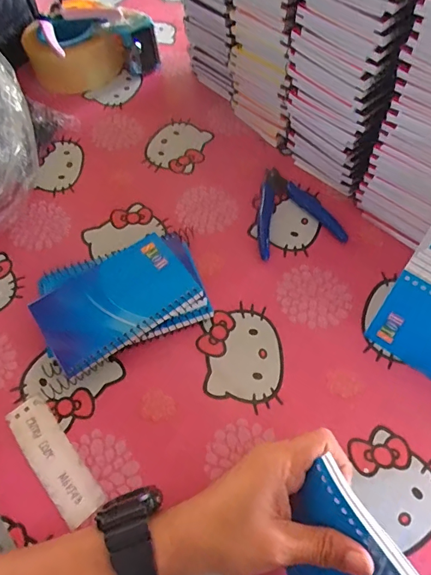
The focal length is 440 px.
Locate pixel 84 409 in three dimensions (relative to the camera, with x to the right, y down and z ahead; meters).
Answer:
(-0.106, 0.099, 0.353)

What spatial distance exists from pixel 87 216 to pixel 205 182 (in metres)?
0.133

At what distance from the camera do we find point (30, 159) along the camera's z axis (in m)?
0.434

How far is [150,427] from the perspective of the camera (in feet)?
1.121

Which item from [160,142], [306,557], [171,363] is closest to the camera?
[306,557]

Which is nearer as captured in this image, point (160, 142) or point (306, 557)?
point (306, 557)

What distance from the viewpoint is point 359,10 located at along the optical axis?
12.94 inches

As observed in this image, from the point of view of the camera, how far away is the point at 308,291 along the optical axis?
400 millimetres

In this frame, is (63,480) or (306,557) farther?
(63,480)

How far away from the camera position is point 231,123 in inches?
20.89

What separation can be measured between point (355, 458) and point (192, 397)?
0.131 meters

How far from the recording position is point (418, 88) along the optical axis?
0.333 metres

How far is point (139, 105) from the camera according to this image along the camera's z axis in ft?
1.844

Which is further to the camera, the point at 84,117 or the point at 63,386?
the point at 84,117

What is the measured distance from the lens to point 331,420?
1.107 ft

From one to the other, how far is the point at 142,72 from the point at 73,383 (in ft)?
1.429

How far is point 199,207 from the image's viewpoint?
0.460 meters

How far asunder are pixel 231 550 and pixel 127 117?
1.595 feet

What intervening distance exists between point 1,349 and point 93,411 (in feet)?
0.351

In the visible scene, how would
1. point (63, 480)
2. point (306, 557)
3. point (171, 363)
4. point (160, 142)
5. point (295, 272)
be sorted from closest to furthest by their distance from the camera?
point (306, 557) < point (63, 480) < point (171, 363) < point (295, 272) < point (160, 142)

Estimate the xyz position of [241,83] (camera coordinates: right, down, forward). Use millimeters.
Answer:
(30, -238, 508)

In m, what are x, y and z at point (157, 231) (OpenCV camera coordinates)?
(-0.060, -0.057, 0.447)

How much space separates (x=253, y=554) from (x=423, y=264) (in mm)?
224
